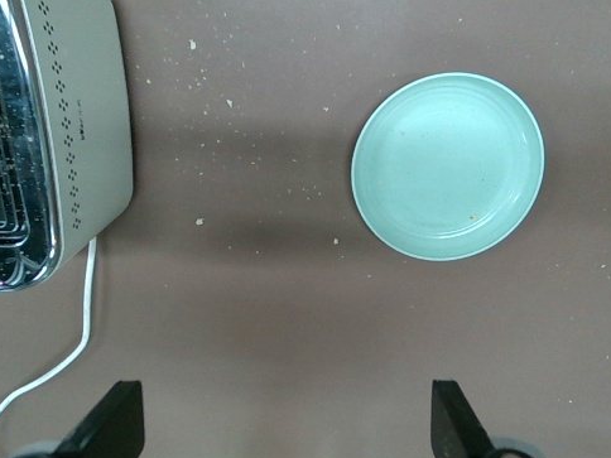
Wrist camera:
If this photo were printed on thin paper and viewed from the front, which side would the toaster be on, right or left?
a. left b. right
a.
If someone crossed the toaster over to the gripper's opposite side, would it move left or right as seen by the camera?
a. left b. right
b.
